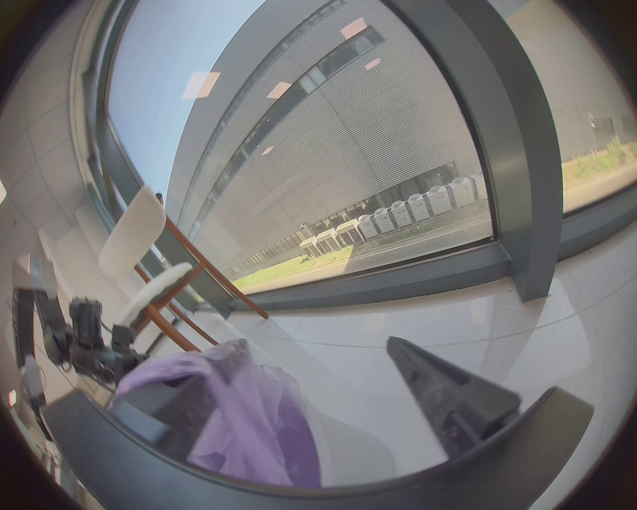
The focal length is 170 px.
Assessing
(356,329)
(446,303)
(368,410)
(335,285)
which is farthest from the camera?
(335,285)

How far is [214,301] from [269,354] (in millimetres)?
738

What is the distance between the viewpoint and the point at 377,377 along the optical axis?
0.303 metres

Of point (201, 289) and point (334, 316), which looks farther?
point (201, 289)

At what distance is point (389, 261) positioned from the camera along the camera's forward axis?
1.580 feet

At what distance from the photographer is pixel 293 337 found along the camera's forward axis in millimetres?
555

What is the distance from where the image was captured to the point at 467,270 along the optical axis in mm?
300

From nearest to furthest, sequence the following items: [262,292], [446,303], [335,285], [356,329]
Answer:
1. [446,303]
2. [356,329]
3. [335,285]
4. [262,292]

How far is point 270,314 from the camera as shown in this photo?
77.1 centimetres

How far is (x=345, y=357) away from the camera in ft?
1.271

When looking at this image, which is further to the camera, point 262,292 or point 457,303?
point 262,292

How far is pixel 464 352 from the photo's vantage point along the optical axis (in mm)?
231

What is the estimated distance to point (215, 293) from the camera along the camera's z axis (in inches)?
42.08

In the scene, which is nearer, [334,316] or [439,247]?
[439,247]

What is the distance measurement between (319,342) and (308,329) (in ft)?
0.264

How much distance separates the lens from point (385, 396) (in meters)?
0.261

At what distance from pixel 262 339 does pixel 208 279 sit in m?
0.678

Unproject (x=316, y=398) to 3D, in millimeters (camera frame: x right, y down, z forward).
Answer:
(-4, 330, 332)

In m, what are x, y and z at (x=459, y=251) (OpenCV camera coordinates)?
(0.347, -0.011, 0.350)

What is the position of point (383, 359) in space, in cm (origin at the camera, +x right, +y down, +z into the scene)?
(14.4, 22.5, 32.8)

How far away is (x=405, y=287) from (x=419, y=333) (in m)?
0.118

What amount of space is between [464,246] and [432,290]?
0.450 feet

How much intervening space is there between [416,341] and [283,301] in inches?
20.56
